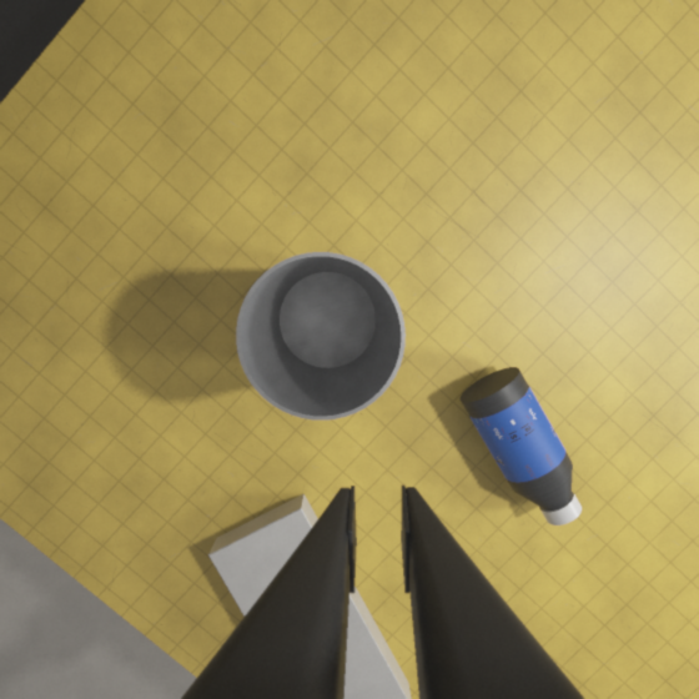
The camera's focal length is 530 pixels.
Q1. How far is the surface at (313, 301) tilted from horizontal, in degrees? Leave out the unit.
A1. 0

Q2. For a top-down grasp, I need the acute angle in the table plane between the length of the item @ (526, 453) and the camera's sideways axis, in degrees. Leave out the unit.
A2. 59

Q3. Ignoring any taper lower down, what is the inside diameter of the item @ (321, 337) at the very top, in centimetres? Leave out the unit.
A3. 8.8

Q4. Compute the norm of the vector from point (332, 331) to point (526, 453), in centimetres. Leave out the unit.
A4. 17.9

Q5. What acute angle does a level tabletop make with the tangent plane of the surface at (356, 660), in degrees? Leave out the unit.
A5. 0

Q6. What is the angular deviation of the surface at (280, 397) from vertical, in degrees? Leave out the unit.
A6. 2

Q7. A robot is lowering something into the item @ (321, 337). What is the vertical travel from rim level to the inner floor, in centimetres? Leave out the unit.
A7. 14.7

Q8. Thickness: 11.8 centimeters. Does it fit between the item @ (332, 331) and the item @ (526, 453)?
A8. No.

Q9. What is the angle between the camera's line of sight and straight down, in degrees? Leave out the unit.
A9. 7

